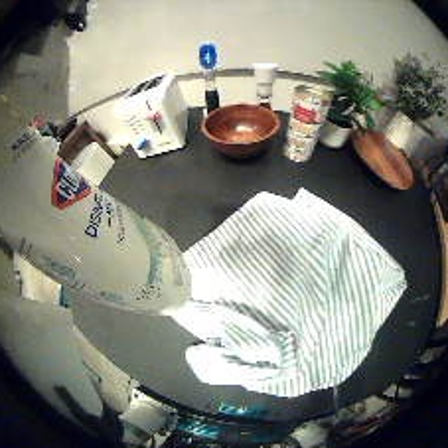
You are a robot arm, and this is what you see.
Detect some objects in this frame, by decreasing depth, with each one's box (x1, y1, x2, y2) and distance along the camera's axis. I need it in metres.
- brown wooden bowl: [201, 105, 280, 158], 0.408 m
- white toaster: [116, 73, 187, 158], 0.303 m
- white tube: [253, 63, 278, 103], 0.294 m

